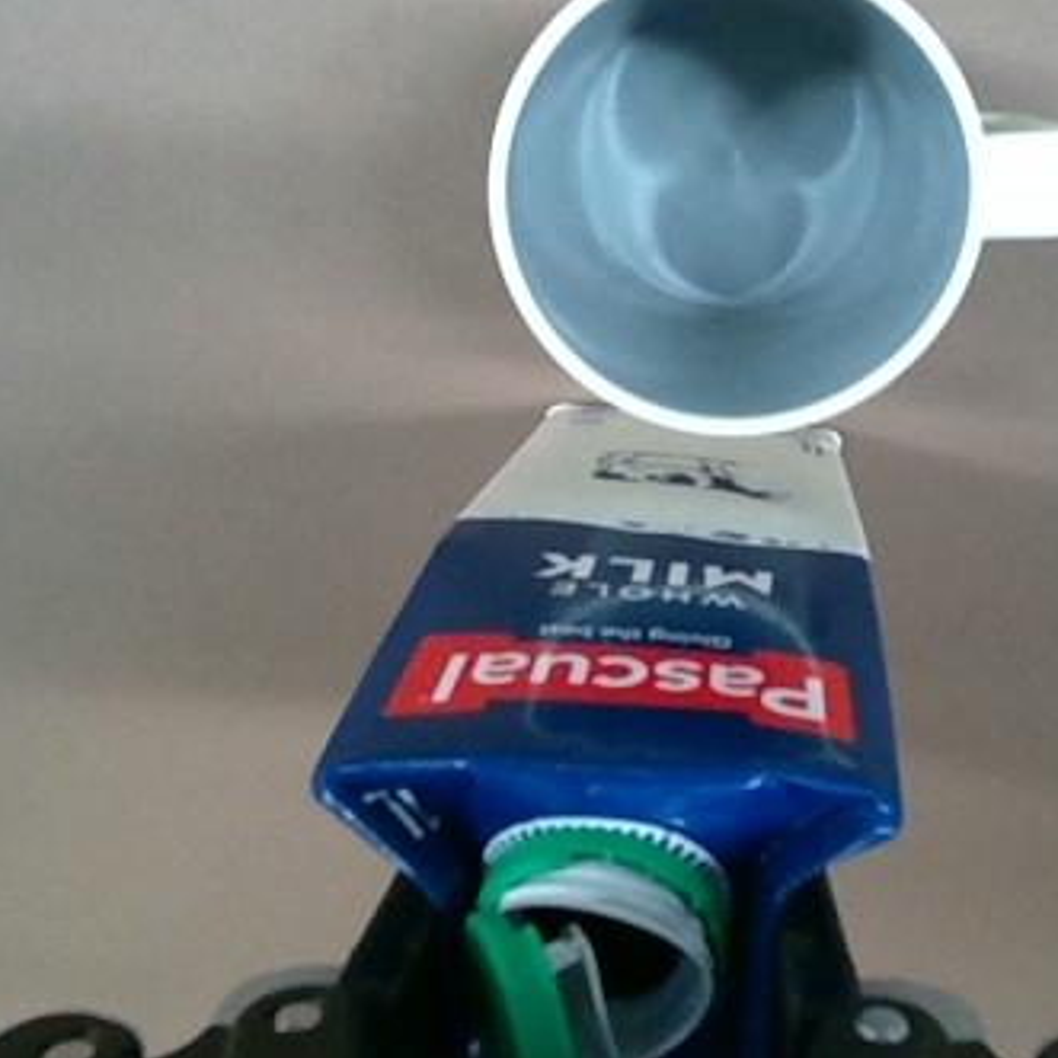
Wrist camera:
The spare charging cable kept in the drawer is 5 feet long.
Q1. Depth-wise, the dark blue milk carton at <624, 679> or the cup at <733, 180>: which comes first?
A1. the dark blue milk carton

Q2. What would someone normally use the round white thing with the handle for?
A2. Holding drinks

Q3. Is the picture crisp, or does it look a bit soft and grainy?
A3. A bit soft and grainy

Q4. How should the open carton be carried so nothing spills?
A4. Keep it upright and don't squeeze it

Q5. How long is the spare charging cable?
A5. 5 feet

Q6. Please work out how wide the cup at <733, 180> is.
A6. 0.081 m

